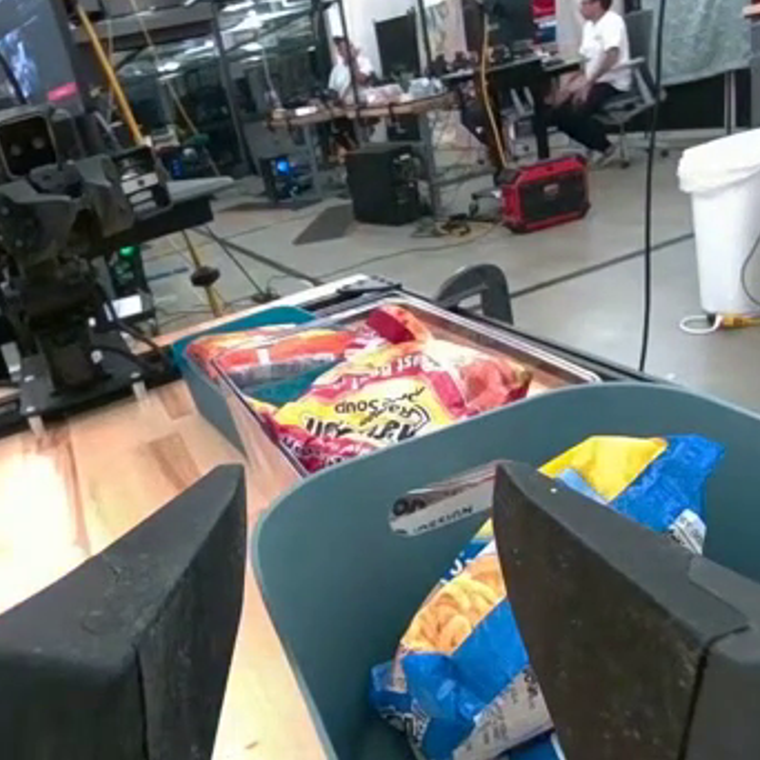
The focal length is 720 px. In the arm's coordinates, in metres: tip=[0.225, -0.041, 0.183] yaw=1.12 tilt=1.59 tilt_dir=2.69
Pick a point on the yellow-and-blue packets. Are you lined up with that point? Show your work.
Yellow-and-blue packets: at (467, 623)
Spot straight below the gripper: below the picture
Error right in the picture ≈ 0.017 m
Error up in the picture ≈ 0.076 m
Picture right, in the arm's axes = (cos(yaw), sin(yaw)) = (cos(1.12), sin(1.12)) = (0.436, 0.900)
Picture up, in the arm's axes = (-sin(yaw), cos(yaw)) = (-0.900, 0.436)
Move = error right * picture right + error up * picture up = 0.017 * (0.436, 0.900) + 0.076 * (-0.900, 0.436) = (-0.061, 0.048) m
New position = tip + move = (0.225, -0.041) + (-0.061, 0.048) = (0.164, 0.007) m
Distance to move = sqrt((-0.061)^2 + 0.048^2) = 0.078 m
Lined up (within 0.02 m)? 0.078 >= 0.02, so no
